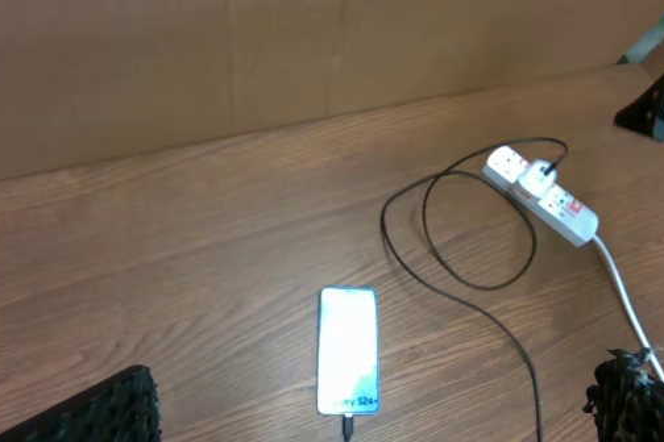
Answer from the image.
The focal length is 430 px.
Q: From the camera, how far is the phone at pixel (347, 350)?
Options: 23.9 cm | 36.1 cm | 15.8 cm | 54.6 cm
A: 54.6 cm
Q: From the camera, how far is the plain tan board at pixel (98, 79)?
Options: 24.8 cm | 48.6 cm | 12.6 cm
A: 48.6 cm
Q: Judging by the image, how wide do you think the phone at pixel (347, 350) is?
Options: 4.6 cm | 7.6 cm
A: 7.6 cm
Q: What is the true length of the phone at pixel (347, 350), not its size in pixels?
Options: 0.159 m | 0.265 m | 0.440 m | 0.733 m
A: 0.159 m
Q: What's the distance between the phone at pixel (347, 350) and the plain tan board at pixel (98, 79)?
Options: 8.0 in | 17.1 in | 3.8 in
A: 17.1 in
